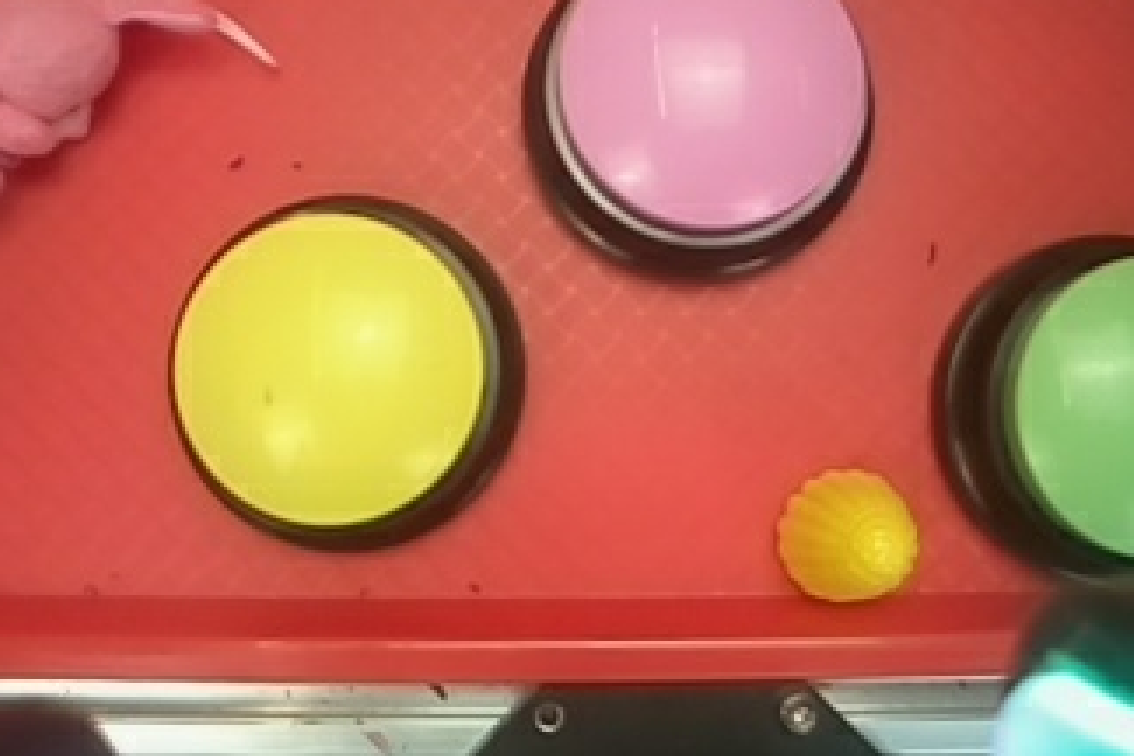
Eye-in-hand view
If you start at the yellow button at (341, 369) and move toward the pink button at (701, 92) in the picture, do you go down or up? up
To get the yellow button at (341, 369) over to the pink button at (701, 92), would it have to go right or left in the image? right
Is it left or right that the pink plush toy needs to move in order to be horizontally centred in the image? right
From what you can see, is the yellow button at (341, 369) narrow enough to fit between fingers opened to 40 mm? no
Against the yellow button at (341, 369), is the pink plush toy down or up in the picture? up
